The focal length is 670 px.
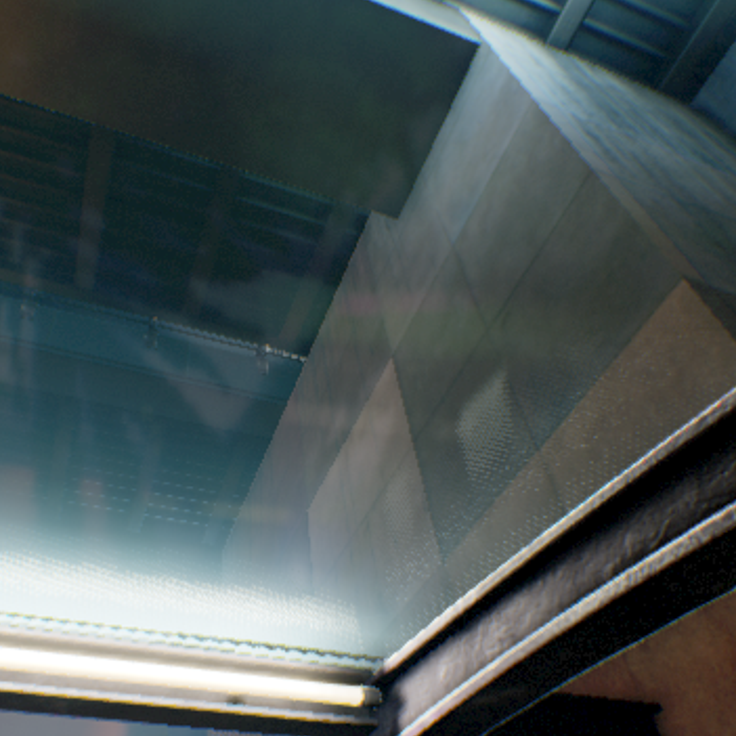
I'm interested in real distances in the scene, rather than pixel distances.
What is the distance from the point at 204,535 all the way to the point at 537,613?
44.3 feet

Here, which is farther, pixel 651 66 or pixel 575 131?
pixel 651 66

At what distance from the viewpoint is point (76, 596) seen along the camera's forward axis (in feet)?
44.5

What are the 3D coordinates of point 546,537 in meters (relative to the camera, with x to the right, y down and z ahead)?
(0.59, 0.59, 2.30)

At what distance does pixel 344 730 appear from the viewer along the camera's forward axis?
2.79 metres

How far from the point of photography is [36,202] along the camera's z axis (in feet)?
33.2

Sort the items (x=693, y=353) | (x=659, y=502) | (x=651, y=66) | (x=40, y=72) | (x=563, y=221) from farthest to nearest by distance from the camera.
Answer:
(x=651, y=66), (x=40, y=72), (x=563, y=221), (x=693, y=353), (x=659, y=502)

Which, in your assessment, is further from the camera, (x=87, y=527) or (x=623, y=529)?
(x=87, y=527)

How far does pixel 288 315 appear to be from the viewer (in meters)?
11.7

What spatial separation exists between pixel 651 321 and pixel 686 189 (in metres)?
2.33

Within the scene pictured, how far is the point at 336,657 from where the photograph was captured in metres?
7.54

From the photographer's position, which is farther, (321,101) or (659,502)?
(321,101)

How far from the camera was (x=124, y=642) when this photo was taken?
259cm

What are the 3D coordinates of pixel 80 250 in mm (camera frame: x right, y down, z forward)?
(-4508, -1776, 10365)

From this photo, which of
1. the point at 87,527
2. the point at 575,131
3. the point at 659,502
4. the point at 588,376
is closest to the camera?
the point at 659,502

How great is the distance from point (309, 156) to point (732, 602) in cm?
685

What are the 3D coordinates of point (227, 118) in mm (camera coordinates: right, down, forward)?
(-1687, -2818, 8178)

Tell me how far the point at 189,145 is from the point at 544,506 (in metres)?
6.00

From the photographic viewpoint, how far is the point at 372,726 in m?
2.79

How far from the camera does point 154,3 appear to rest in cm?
738

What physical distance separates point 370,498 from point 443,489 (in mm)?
1713

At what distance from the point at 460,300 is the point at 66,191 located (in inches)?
256

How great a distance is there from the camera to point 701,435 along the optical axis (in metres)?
1.87
